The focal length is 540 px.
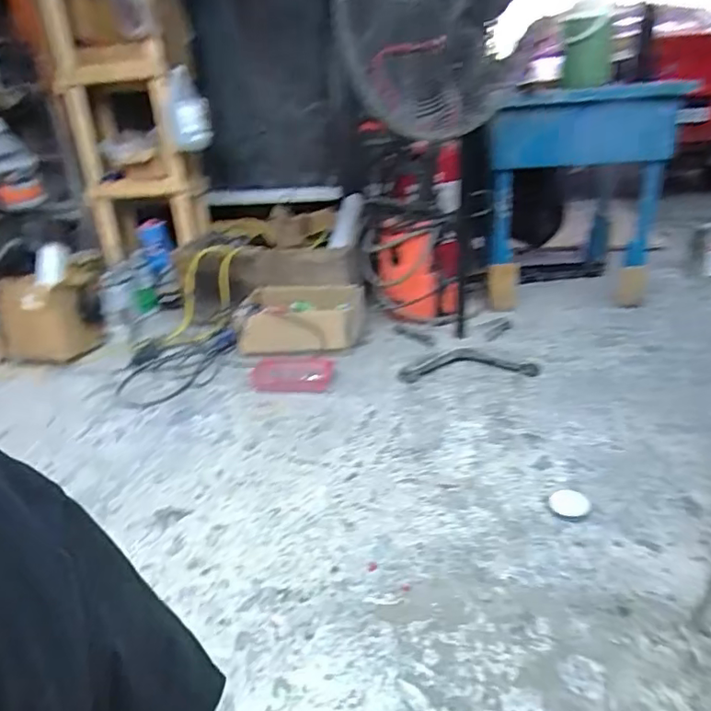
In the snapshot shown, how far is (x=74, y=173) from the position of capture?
6.871ft

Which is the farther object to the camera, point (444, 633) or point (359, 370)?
point (359, 370)

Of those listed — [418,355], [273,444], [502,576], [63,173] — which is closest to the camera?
[502,576]

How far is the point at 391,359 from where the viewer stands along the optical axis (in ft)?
5.37

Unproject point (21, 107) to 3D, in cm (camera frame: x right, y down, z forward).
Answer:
(-120.7, -89.8, 196.9)

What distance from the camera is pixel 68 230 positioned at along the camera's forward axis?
2.19 metres

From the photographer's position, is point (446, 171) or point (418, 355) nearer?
point (418, 355)

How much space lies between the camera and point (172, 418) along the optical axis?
1.42m

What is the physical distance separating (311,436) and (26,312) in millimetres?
1043

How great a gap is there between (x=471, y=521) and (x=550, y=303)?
44.01 inches

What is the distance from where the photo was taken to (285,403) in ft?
4.87

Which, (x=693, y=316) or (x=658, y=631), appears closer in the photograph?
(x=658, y=631)

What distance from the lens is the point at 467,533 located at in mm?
1018

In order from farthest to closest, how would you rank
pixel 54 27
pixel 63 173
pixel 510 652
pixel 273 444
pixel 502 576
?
pixel 63 173
pixel 54 27
pixel 273 444
pixel 502 576
pixel 510 652

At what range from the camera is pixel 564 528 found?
1.00 m

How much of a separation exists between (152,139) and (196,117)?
192 mm

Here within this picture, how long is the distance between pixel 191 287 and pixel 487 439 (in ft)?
4.07

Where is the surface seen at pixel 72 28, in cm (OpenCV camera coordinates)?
(-93.4, -107.6, 179.4)

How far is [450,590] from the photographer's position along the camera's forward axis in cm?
91.0

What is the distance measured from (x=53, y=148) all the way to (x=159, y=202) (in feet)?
1.44

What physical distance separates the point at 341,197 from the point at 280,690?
1840 millimetres

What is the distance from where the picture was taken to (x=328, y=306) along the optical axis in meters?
1.84

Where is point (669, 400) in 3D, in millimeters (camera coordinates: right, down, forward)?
(777, 112, 1343)
